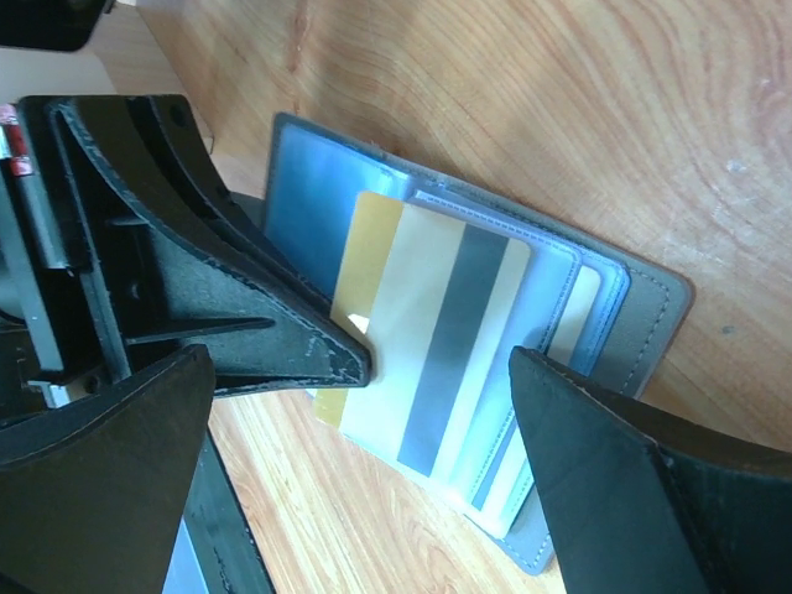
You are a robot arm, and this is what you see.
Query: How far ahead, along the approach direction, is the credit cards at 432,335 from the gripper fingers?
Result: roughly 0.013 m
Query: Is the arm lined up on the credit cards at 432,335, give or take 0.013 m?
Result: nope
